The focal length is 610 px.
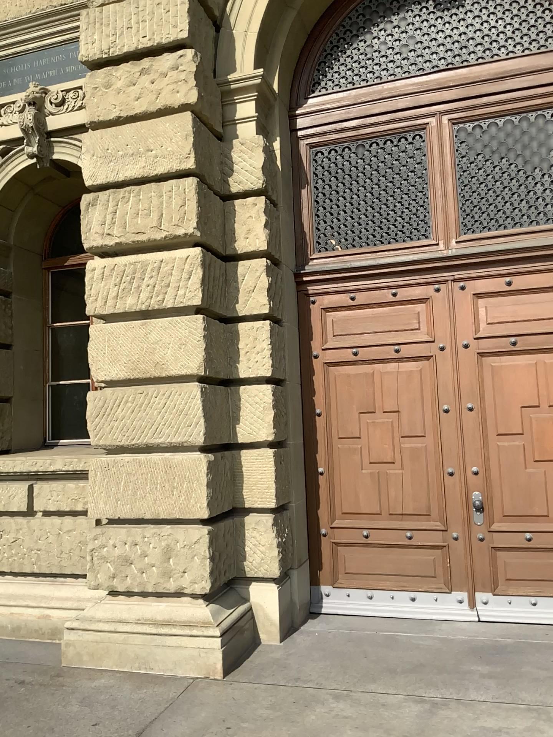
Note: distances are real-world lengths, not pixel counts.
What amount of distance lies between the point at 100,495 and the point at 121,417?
59 centimetres

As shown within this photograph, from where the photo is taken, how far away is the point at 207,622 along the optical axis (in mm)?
4113

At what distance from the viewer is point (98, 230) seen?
461 cm

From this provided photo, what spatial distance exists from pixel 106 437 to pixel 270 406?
127cm

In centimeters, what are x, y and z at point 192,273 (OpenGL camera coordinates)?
(-62, 66, -464)

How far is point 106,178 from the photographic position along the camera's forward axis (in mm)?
4664

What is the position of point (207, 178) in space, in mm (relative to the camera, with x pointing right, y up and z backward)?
(-531, 1424, -4801)

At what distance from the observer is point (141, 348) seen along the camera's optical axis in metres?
4.53

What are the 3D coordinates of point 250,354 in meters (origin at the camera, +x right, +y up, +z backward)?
(-0.19, 0.05, -4.79)

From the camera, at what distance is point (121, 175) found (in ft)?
15.3

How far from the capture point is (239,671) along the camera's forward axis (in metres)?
4.24

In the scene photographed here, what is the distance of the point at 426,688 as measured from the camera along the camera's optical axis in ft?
12.4

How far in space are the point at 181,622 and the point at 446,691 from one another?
1739mm

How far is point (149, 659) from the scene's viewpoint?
4.15 m

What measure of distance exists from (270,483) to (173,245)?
2.00 meters

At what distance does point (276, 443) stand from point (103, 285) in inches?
71.4

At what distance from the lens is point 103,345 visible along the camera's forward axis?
15.0 ft

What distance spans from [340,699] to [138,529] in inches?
70.0
